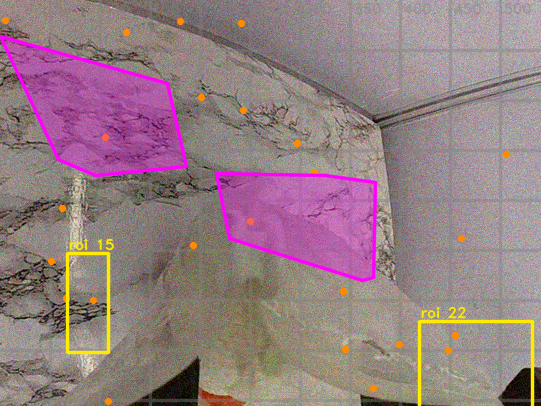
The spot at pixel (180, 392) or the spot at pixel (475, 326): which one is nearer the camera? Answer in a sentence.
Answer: Of the spot at pixel (180, 392) and the spot at pixel (475, 326), the lower depth value goes to the spot at pixel (180, 392).
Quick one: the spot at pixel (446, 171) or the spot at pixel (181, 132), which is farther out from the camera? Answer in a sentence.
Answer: Depth comparison of the spot at pixel (181, 132) and the spot at pixel (446, 171): the farther is the spot at pixel (446, 171).
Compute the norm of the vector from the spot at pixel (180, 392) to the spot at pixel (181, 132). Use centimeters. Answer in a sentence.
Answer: Measured point to point, the spot at pixel (180, 392) and the spot at pixel (181, 132) are 26.2 cm apart.
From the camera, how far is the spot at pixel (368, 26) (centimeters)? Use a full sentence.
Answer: The distance from the camera to the spot at pixel (368, 26) comes out to 34.5 cm.
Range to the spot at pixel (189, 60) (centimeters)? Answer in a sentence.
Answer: In this image, the depth of the spot at pixel (189, 60) is roughly 30.0 cm.
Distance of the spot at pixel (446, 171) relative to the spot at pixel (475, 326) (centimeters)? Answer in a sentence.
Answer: In the real scene, the spot at pixel (475, 326) and the spot at pixel (446, 171) are separated by 34.5 cm, point to point.
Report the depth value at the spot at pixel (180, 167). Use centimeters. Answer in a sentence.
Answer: The spot at pixel (180, 167) is at a depth of 27.9 cm.
